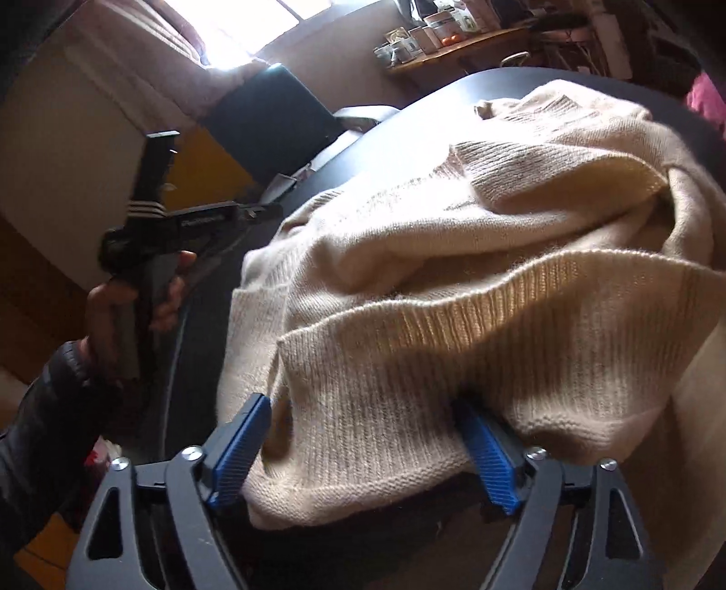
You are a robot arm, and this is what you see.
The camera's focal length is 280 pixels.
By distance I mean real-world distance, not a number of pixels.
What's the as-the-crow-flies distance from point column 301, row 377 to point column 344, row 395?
About 20 mm.

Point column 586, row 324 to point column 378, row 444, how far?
About 94 mm.

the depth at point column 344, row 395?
About 110 mm.

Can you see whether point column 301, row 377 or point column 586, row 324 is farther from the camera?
Point column 301, row 377.

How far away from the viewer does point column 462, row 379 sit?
About 101 mm.

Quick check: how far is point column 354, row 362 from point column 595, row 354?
About 95 mm.

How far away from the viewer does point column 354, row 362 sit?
About 108 mm.

